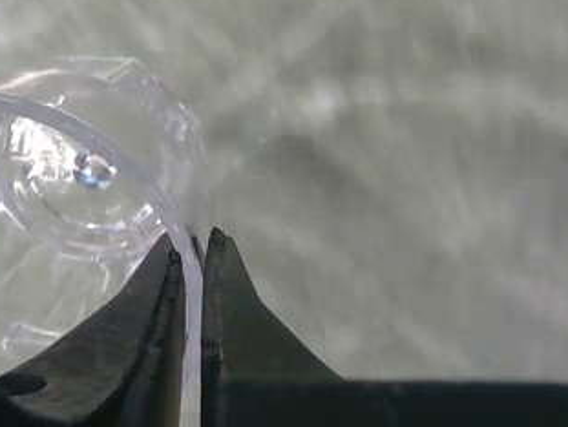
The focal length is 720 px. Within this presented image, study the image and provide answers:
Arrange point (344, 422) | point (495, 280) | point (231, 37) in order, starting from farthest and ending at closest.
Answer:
point (495, 280) > point (231, 37) > point (344, 422)

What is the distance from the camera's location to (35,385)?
0.072m

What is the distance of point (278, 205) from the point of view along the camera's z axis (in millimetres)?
311

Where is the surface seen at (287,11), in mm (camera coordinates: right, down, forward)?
(1, -83, 290)

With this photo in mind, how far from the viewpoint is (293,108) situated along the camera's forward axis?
0.300m

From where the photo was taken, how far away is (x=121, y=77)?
291 millimetres

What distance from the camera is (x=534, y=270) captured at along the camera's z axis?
0.312m

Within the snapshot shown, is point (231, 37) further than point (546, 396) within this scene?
Yes

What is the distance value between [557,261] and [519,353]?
1.70 inches

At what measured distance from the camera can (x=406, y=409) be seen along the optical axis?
3.4cm

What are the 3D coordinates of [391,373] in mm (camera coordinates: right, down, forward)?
(47, 70, 327)

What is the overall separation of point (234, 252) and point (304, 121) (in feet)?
0.587

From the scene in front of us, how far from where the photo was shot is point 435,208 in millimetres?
308

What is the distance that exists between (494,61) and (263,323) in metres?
0.227

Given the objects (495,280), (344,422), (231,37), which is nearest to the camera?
(344,422)

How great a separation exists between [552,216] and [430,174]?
5.3 cm

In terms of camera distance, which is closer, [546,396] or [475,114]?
[546,396]

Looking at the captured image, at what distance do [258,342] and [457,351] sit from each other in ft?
0.823

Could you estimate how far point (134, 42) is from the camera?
0.971 feet

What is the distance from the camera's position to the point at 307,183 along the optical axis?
0.308m

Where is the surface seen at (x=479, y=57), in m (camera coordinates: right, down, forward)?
(0.078, -0.063, 0.291)

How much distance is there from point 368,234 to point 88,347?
234 millimetres
